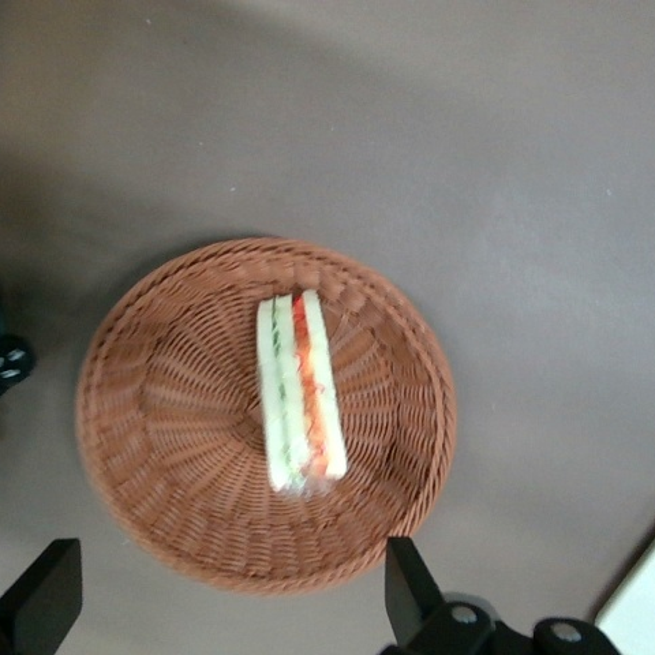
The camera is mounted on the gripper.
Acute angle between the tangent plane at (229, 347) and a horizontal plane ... 8°
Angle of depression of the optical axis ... 78°
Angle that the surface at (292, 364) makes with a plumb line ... 42°
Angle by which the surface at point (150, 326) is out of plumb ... 32°
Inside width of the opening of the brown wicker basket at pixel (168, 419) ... 27 centimetres
